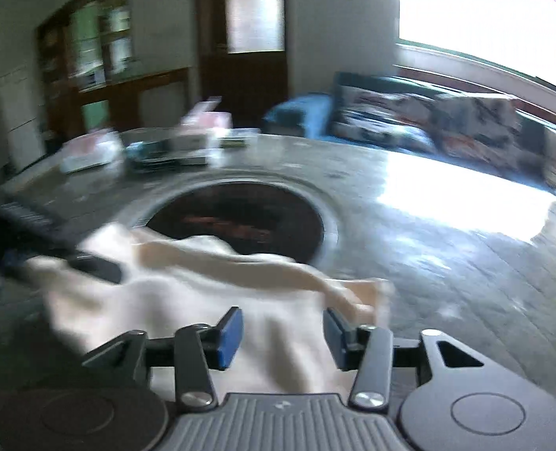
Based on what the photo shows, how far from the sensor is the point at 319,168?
466 mm

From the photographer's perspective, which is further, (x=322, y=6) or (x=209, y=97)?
(x=209, y=97)

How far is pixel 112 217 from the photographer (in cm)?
36.3

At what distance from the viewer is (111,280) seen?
199 millimetres

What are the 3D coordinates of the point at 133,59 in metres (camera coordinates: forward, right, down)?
(2.187, -1.357, -1.585)

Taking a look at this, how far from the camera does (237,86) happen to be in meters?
2.40

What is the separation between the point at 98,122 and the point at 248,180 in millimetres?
3708

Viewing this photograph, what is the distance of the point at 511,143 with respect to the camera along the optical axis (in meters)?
1.38

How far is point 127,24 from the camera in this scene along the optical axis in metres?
2.15

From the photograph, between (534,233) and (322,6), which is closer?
(534,233)

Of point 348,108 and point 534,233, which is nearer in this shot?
point 534,233

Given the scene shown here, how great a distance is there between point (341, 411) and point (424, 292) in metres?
0.22

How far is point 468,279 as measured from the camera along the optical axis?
0.25 m

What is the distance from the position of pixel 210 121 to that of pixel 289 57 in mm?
1781

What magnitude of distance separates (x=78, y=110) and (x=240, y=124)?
257.7 centimetres

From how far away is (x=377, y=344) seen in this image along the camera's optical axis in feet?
0.26

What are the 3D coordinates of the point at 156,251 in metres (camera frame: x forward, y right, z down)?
(0.268, -0.118, 0.024)

